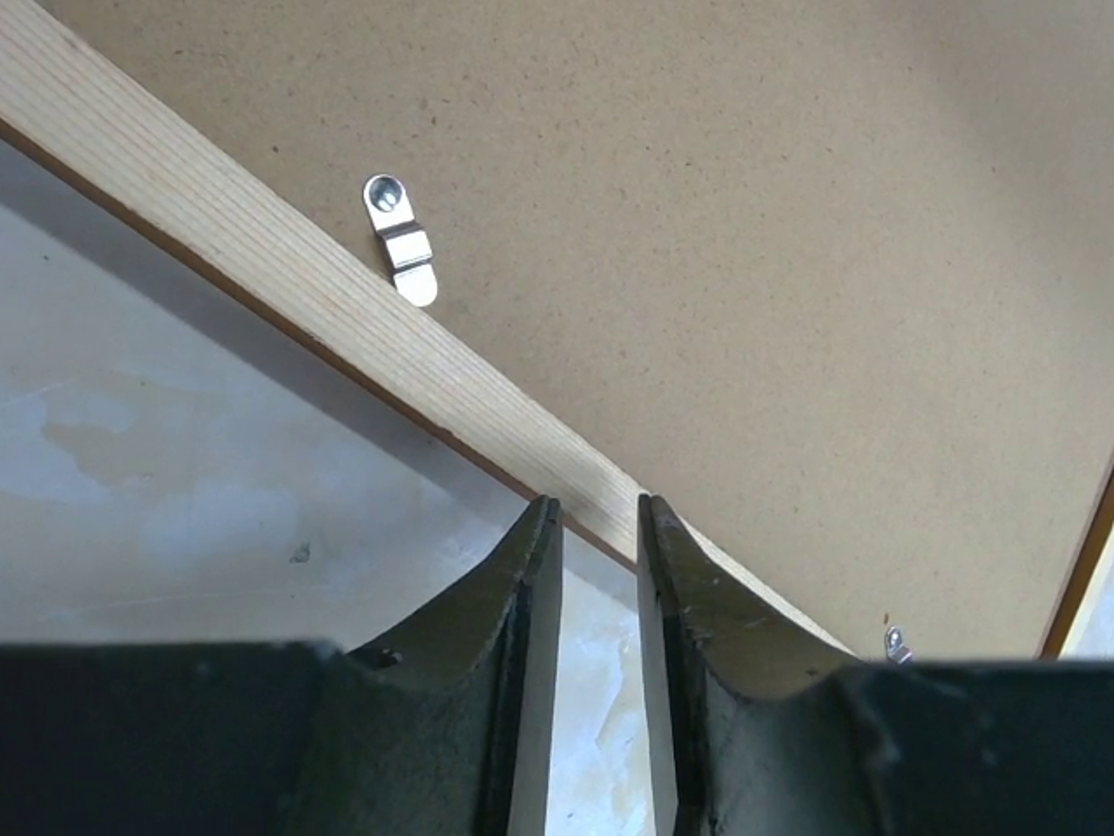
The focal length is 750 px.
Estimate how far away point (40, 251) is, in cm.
11.5
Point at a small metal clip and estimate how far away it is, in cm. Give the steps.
Pixel: (389, 208)
Opposite edges: (380, 175), (425, 305)
Size in the image = sqrt((425 - 380)**2 + (305 - 175)**2) = 138 px
True size ~ 2.3 cm
Depth = focal length * true size / size in the image = 750 * 2.3 / 138 = 12.5 cm
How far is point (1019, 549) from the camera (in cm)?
28.3
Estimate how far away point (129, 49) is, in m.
0.107
